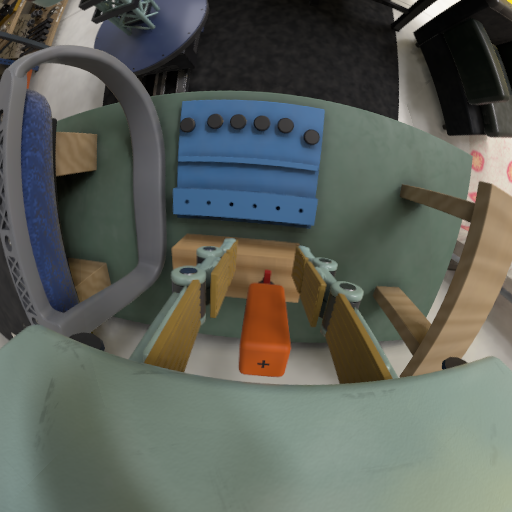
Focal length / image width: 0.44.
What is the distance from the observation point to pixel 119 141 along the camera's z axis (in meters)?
0.304

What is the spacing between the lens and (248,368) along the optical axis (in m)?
0.174

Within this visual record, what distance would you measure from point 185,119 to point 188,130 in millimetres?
19

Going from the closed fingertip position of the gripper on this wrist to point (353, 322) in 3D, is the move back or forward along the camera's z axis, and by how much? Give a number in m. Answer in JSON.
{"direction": "back", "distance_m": 0.107}

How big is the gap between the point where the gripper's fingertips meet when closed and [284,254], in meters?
0.121

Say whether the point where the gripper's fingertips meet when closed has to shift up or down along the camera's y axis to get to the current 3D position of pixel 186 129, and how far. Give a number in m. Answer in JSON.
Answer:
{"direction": "up", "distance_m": 0.196}

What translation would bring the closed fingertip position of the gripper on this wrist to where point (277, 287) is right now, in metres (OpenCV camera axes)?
(0.016, 0.027, 0.054)

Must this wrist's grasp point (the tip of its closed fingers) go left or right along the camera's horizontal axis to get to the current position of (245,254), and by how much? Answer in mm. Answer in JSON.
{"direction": "left", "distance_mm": 23}

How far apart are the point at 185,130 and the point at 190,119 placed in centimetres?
1.8

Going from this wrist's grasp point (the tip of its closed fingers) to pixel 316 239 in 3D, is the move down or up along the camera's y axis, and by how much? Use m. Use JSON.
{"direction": "up", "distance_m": 0.037}

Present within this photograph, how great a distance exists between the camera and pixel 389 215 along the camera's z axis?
0.340m

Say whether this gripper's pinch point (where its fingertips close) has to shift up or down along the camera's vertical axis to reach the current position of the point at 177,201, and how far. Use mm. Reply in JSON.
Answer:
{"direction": "up", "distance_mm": 92}

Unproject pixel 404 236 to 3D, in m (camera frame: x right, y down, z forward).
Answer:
(0.277, -0.036, 0.353)

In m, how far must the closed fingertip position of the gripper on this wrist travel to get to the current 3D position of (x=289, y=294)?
0.140

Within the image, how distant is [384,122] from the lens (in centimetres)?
27.9

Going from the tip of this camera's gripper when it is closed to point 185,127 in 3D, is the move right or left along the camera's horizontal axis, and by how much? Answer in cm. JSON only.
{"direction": "left", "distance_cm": 11.3}

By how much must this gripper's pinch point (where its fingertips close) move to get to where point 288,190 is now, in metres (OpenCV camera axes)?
(0.040, -0.107, 0.123)

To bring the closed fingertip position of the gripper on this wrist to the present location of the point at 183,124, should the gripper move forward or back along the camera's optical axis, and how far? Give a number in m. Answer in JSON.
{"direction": "forward", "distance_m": 0.079}

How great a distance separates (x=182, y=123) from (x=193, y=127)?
0.019m

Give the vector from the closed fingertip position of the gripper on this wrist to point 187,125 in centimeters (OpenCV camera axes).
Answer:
(-10.9, -20.1, 8.0)
